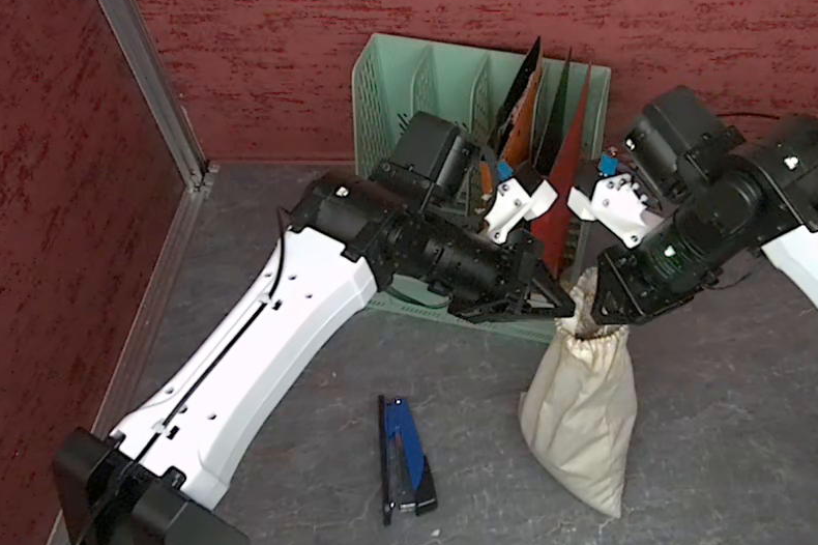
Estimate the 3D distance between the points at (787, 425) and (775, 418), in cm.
1.7
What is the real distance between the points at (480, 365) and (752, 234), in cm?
56.8
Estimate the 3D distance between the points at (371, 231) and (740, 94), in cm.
80.8
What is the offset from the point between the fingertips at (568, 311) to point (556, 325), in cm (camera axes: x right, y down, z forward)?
-1.3, 1.1, -1.8
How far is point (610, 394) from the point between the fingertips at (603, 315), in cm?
10.4
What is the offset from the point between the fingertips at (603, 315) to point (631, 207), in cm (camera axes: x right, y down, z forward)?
1.7, -9.9, -6.3
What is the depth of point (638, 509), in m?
0.884
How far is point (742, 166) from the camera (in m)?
0.479
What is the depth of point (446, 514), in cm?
87.7
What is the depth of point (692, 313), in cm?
105.6
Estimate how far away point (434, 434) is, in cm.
93.9
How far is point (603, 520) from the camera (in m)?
0.870
